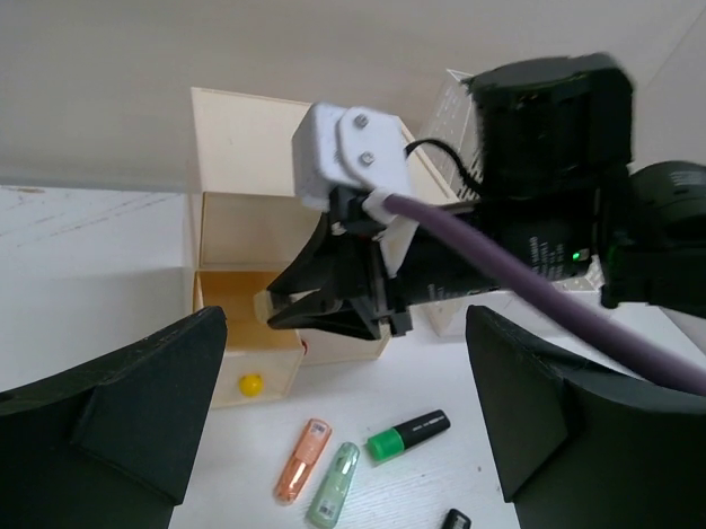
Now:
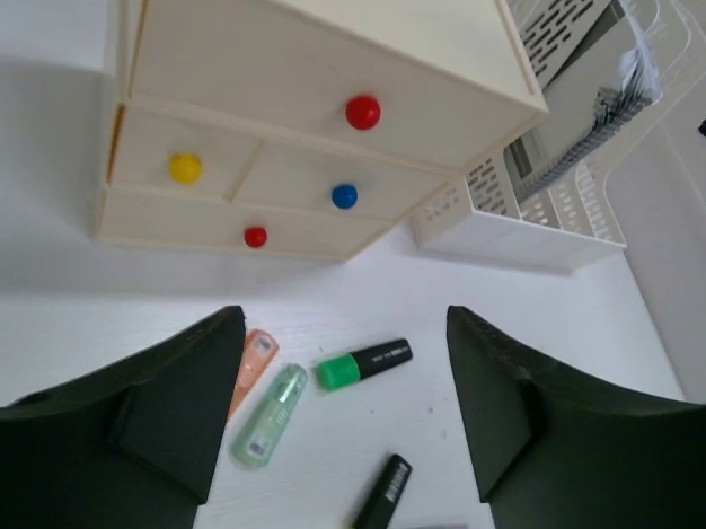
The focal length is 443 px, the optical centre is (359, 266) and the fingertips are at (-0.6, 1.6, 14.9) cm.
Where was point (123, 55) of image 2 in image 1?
[194, 243]
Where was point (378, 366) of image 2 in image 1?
[419, 434]
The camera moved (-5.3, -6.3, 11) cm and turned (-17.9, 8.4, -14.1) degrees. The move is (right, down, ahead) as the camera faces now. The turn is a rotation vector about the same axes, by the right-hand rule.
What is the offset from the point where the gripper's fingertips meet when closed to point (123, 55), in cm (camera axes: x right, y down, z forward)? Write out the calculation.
Match in image 1: (194, 243)
Lens distortion: small, but the shift is too small to rely on once the turn is undone
Depth ≈ 20.0 cm
Right of the camera ≈ -10.8 cm
Down from the camera ≈ -9.7 cm
Offset = (right, down, depth) - fingertips = (-10.8, -9.7, 20.0) - (-0.6, 1.6, 14.9) = (-10.2, -11.3, 5.1) cm
Would the fingertips close on that exact spot? no
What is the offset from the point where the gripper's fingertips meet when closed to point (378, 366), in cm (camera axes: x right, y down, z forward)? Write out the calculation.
Match in image 1: (419, 434)
Lens distortion: small
With the camera's turn undone = (419, 434) rotated by (17.9, -8.4, 14.1) degrees = (329, 290)
Parallax in y = 290 - 366 = -76 px
Pixels from centre = 290 - 266 = 24 px
Depth = (focal length · move down - pixels from centre · move ahead) / parallax = (443 · (-6.3) - 24 · 11) / (-76) = (-2790.9 - 264) / (-76) = -3054.9 / (-76) = 40.2 cm
Right of the camera = (x - centre x) · depth / focal length = (378 - 359) · 40.2 / 443 = 1.7 cm
Down from the camera = (y - centre y) · depth / focal length = (366 - 266) · 40.2 / 443 = 9.1 cm
Offset = (right, down, depth) - fingertips = (1.7, 9.1, 40.2) - (-0.6, 1.6, 14.9) = (2.3, 7.5, 25.3) cm
Would the fingertips close on that exact spot? no
